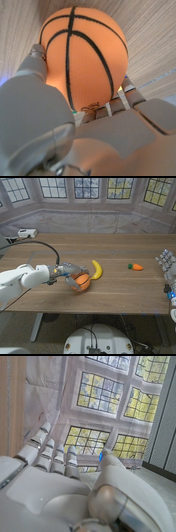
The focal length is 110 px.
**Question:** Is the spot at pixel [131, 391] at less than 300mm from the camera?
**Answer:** no

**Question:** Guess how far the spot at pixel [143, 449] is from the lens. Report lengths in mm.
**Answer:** 946

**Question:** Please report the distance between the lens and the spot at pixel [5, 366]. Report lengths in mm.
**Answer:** 265

